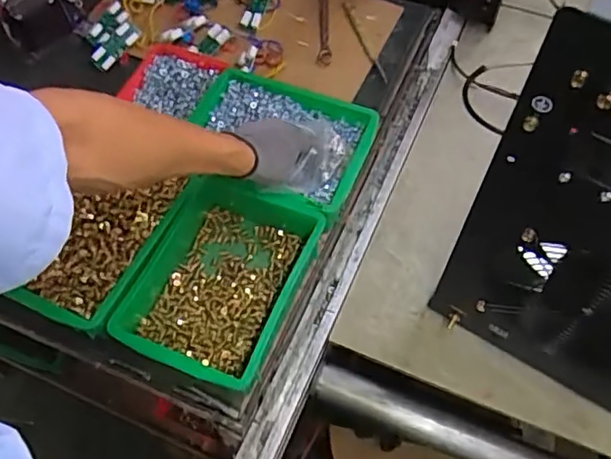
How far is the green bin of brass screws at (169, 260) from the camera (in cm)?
73.0
